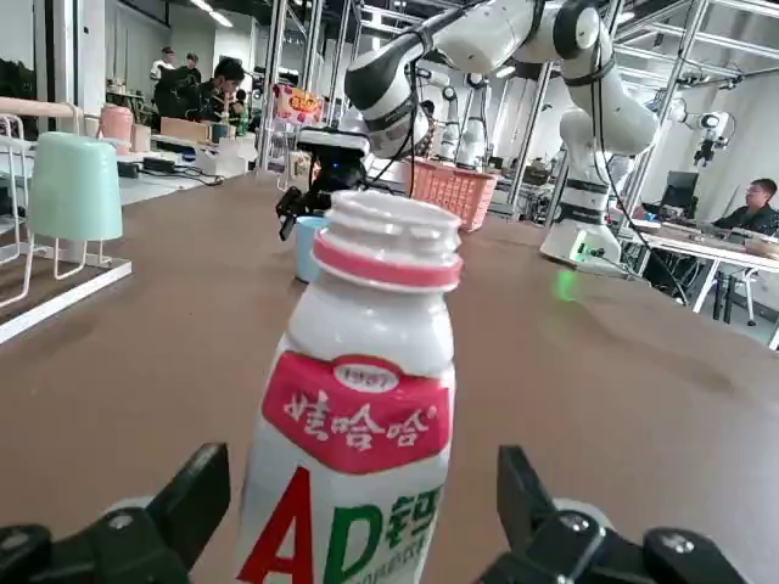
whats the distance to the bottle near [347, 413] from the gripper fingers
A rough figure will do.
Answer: 2 in.
